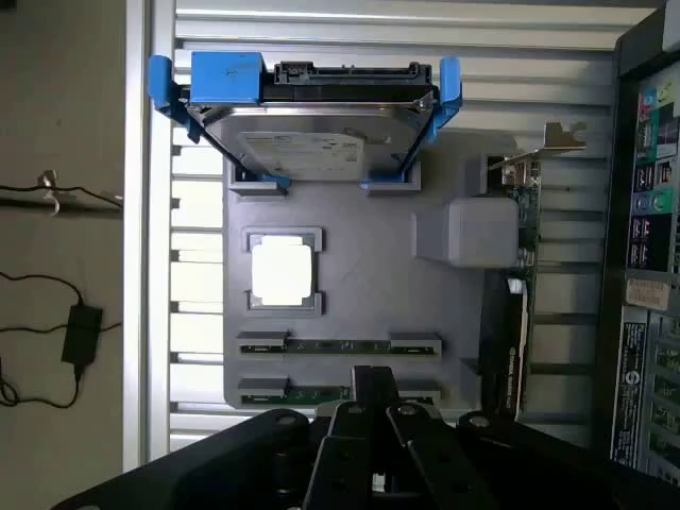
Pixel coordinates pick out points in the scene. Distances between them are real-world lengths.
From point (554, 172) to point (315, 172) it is 0.18 m.
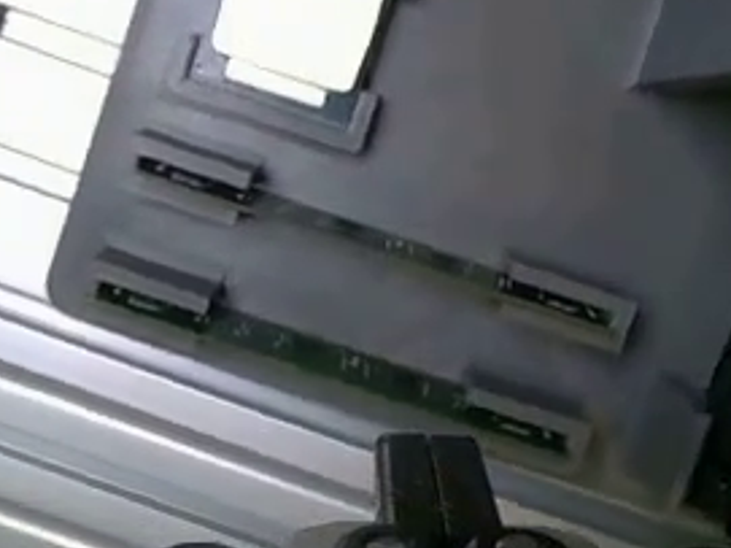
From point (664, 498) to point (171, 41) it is 0.20 m.
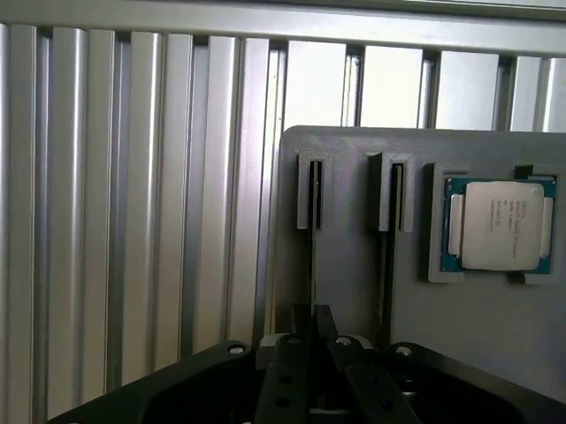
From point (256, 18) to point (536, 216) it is 0.17 m.
